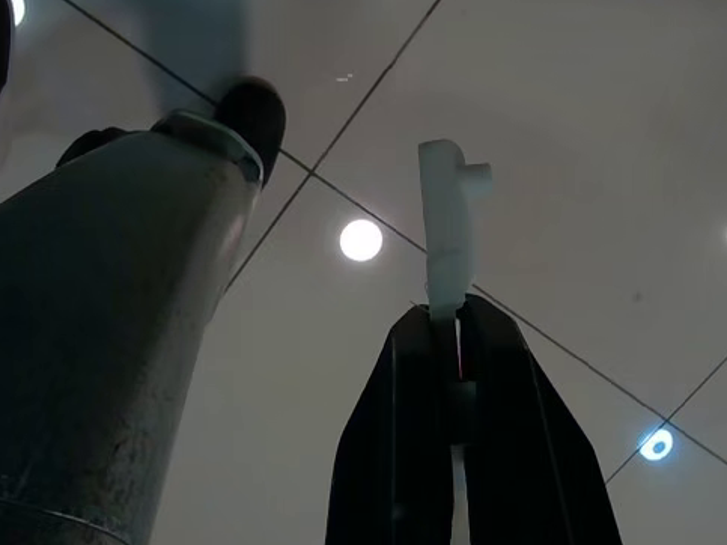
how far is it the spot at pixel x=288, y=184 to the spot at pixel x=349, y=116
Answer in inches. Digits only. 3.7
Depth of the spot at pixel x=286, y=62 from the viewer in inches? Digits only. 23.4
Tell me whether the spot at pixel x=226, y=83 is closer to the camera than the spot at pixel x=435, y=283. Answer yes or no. No.
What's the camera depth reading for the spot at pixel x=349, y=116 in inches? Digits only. 24.1
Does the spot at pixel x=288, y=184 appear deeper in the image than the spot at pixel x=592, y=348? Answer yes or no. No.
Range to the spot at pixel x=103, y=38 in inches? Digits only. 22.6
